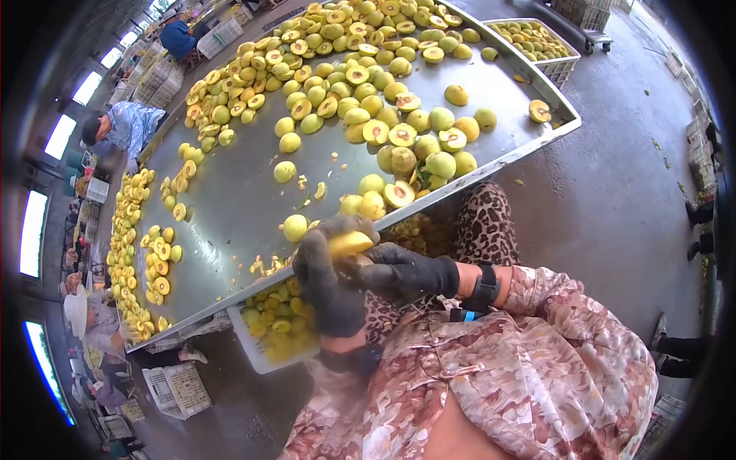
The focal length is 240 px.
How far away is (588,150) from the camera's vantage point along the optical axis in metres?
0.782

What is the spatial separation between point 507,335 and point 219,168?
85.7cm

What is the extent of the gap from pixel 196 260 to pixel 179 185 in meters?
0.300

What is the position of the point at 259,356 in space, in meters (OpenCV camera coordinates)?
(-0.401, 0.458, 0.666)

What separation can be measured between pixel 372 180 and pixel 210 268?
54.5 cm

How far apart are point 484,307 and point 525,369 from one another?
0.531 feet

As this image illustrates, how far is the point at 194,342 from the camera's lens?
103.9 cm

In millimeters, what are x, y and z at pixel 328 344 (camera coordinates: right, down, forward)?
(-61, 156, 283)

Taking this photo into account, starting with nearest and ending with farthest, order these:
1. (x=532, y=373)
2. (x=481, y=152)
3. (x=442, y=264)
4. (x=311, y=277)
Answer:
1. (x=532, y=373)
2. (x=311, y=277)
3. (x=442, y=264)
4. (x=481, y=152)

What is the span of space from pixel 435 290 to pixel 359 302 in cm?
9.8

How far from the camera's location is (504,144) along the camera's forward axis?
478 mm

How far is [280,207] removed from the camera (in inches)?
22.12

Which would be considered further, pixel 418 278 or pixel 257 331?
pixel 257 331

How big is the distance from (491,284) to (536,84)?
0.618 m

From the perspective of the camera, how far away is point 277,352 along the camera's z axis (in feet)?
2.262

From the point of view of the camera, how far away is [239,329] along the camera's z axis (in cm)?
68.3

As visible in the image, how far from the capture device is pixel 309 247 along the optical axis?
24.2 cm

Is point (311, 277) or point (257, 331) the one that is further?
point (257, 331)

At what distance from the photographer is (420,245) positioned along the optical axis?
72.5cm

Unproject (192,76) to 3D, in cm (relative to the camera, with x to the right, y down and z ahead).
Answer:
(-189.1, -156.7, 151.2)

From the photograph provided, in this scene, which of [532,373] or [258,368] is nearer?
[532,373]

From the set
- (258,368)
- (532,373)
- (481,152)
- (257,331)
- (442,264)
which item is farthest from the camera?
(257,331)

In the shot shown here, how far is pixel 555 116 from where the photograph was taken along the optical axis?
1.564ft
